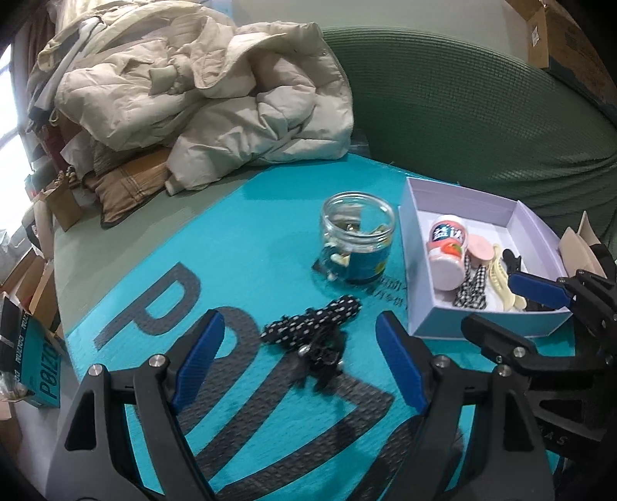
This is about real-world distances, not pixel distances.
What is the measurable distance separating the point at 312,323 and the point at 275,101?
1.365ft

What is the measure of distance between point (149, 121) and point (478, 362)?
657mm

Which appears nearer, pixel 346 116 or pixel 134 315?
pixel 134 315

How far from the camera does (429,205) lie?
332 mm

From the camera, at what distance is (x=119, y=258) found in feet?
1.058

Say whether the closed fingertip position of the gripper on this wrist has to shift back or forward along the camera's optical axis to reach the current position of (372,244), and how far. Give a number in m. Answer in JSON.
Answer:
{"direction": "forward", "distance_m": 0.077}

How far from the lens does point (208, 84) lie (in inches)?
14.25

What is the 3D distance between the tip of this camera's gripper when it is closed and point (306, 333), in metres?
0.081

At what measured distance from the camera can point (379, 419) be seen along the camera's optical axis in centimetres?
15.3

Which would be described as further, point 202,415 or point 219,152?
point 219,152

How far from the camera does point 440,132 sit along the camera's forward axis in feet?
1.243

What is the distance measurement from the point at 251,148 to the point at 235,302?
0.309 metres

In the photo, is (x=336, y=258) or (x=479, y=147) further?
(x=479, y=147)

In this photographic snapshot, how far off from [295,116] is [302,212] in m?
0.213

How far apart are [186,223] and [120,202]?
0.220 meters

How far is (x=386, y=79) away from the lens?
0.377 metres

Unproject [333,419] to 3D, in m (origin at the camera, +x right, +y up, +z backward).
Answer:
(0.027, -0.144, -0.159)

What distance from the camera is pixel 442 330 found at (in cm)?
18.6

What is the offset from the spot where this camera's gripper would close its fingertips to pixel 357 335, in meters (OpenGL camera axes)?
(0.055, -0.051, -0.084)

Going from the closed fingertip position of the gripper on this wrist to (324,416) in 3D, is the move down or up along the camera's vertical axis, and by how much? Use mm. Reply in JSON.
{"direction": "down", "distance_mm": 107}

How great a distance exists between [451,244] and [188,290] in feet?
1.014

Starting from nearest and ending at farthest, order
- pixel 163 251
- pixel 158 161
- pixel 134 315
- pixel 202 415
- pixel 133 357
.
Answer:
pixel 202 415, pixel 133 357, pixel 134 315, pixel 163 251, pixel 158 161

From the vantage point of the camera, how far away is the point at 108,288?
27.2 cm

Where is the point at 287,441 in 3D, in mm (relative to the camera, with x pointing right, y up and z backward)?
(-12, -160, -146)

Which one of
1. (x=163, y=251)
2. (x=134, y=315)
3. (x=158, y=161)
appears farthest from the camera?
(x=158, y=161)

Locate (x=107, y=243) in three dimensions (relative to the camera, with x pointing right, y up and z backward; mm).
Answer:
(-386, 8, -358)

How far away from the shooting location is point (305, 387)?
182mm
